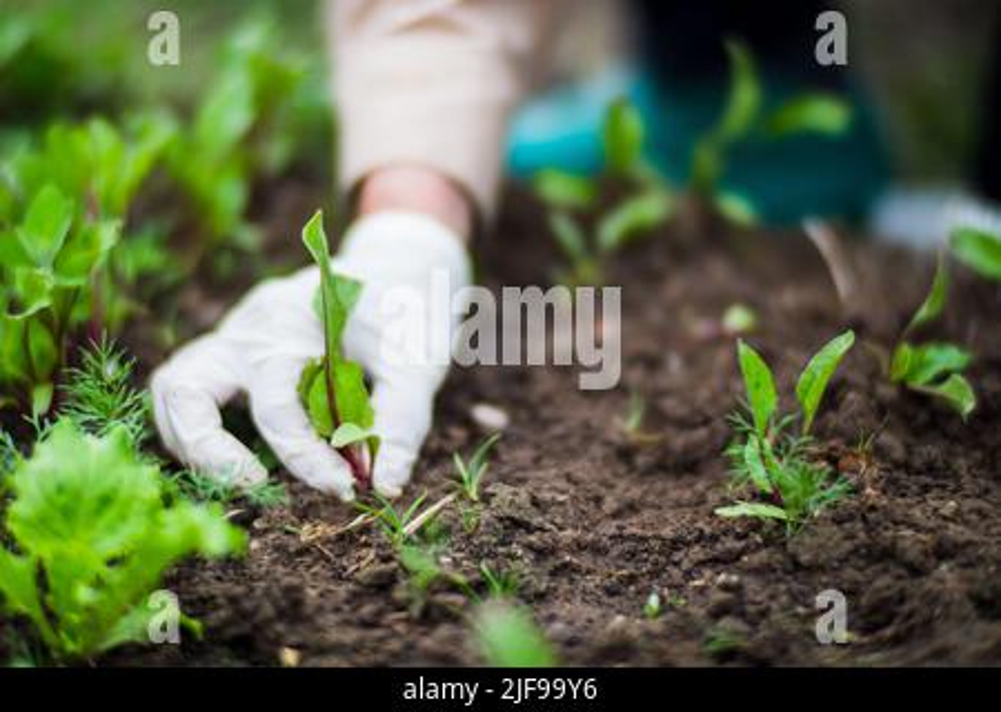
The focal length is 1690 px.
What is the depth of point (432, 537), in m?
0.68
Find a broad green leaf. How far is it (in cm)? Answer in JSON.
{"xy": [330, 285], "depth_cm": 67.5}
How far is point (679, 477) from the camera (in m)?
0.74
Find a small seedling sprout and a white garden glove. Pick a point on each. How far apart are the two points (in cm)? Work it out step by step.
Small seedling sprout: at (334, 370), depth ≈ 68.6 cm
White garden glove: at (296, 339), depth ≈ 73.7 cm
Offset across the image ≈ 2.5 cm
Depth offset = 73.7 − 68.6 = 5.1 cm
Distance = √(offset across the image² + depth offset²) = √(2.5² + 5.1²) = 5.7 cm
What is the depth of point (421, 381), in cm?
74.3
